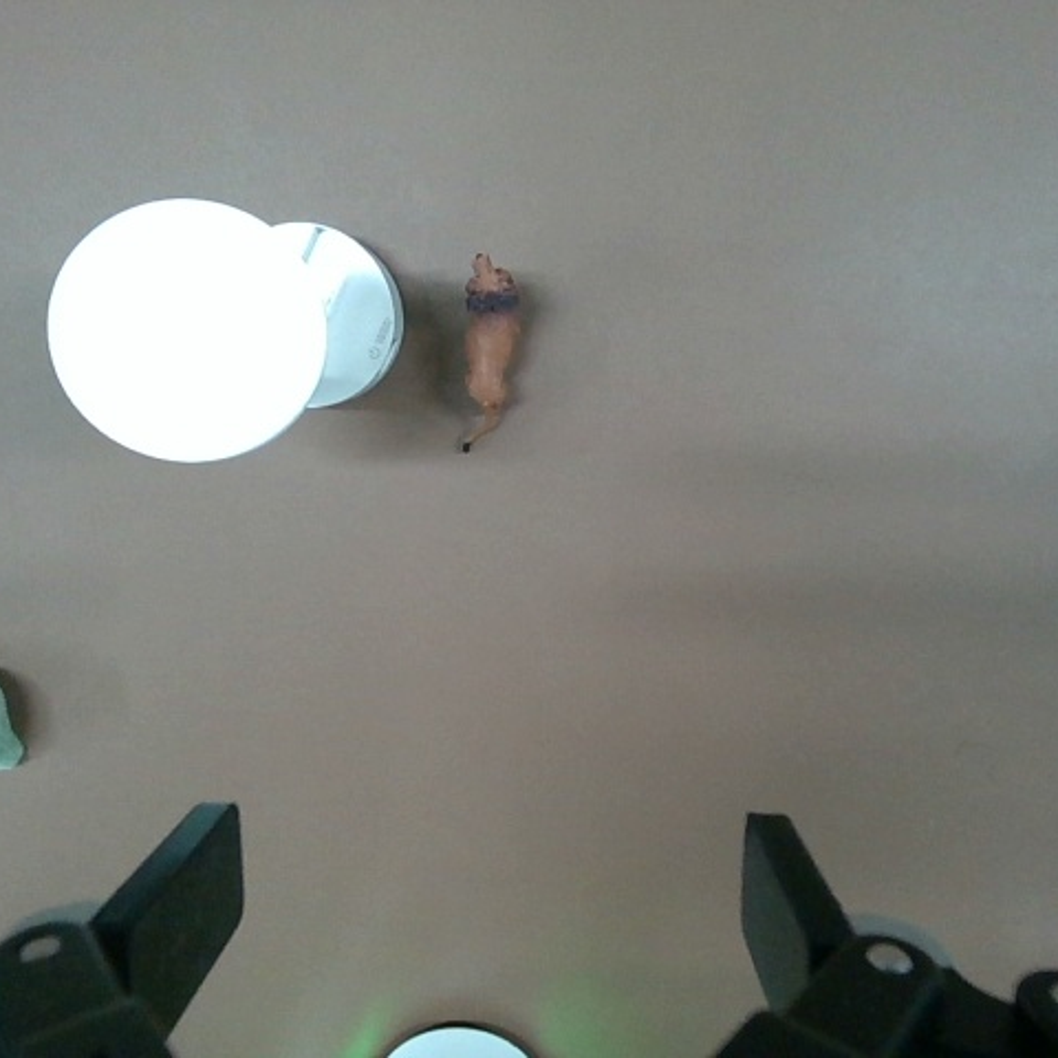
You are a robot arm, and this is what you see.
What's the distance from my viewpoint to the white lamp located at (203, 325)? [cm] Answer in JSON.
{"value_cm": 37.0}

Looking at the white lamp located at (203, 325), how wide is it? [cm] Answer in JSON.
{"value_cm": 11.1}

